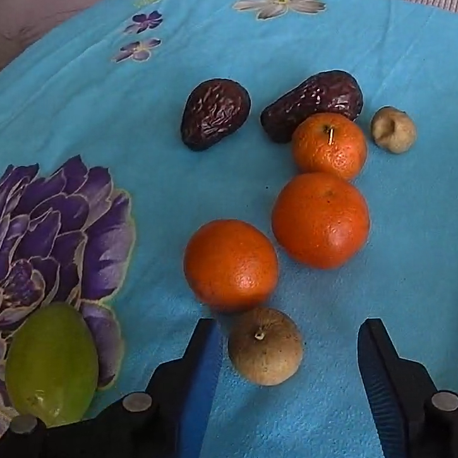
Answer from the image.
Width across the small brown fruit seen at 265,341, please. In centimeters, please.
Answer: 2.5
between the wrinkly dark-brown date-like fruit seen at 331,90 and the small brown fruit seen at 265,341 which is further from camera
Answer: wrinkly dark-brown date-like fruit
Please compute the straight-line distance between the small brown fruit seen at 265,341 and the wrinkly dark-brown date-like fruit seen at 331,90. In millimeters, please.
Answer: 131
